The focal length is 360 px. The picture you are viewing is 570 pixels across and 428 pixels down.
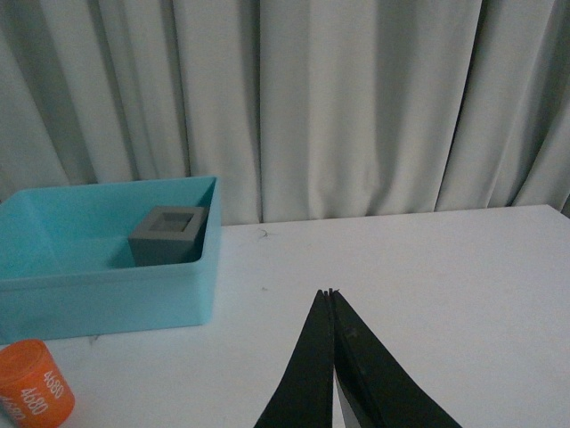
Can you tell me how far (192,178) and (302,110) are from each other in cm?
20.7

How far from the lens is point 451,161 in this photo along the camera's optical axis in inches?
24.02

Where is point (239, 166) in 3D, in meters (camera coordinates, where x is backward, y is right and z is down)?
(-0.586, -0.076, -0.086)

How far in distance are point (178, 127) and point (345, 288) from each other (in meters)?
0.345

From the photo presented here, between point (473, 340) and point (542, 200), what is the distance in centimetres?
41.8

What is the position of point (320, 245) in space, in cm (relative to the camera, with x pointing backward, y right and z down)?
(-58.8, 5.7, 4.5)

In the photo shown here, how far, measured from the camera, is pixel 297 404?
0.200 ft

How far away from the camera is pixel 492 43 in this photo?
0.491 metres

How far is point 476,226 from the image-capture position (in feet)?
2.046

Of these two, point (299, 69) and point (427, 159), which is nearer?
point (299, 69)

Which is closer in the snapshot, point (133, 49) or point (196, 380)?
point (196, 380)

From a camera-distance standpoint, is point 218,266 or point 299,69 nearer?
point 299,69

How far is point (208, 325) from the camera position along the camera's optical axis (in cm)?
44.7

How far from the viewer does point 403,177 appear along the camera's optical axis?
24.24 inches

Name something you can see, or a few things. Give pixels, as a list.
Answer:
- box (108,299)

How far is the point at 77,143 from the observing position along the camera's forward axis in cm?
55.5

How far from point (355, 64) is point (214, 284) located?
374mm

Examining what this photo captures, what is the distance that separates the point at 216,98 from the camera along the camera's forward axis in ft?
1.705
